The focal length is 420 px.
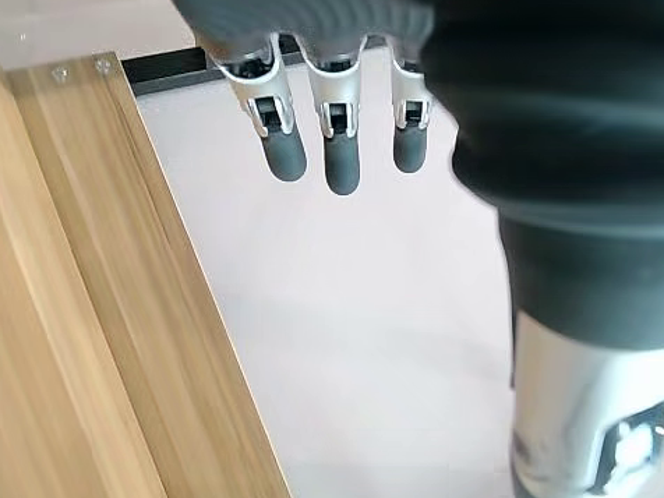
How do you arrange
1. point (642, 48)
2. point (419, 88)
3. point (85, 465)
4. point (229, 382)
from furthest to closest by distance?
1. point (229, 382)
2. point (85, 465)
3. point (419, 88)
4. point (642, 48)

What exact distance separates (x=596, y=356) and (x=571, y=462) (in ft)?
0.086

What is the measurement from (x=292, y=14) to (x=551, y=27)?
0.051 meters

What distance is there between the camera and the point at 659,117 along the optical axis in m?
0.038

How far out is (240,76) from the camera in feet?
0.365

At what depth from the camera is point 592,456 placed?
2.72 inches

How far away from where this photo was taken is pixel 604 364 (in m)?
0.057

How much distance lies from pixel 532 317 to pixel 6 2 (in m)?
0.401

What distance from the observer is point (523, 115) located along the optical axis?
43mm

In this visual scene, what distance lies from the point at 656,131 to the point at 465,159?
0.079 ft

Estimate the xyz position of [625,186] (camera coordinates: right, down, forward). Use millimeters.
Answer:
(31, -7, 42)

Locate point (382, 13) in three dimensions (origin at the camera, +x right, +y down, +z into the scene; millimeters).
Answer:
(9, -39, 69)

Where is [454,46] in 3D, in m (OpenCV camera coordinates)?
(0.014, -0.023, 0.045)

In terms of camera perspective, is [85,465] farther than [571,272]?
Yes

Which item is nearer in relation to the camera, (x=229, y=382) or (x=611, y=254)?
(x=611, y=254)

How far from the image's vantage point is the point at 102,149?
0.307 metres

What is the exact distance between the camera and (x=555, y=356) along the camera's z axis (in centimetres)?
6.3

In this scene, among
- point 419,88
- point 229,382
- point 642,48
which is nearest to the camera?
point 642,48

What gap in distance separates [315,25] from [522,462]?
0.094 m

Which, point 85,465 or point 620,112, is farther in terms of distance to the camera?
point 85,465

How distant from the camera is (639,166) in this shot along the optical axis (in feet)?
0.135

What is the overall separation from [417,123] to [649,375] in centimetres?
11.5

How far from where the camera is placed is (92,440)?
216 mm
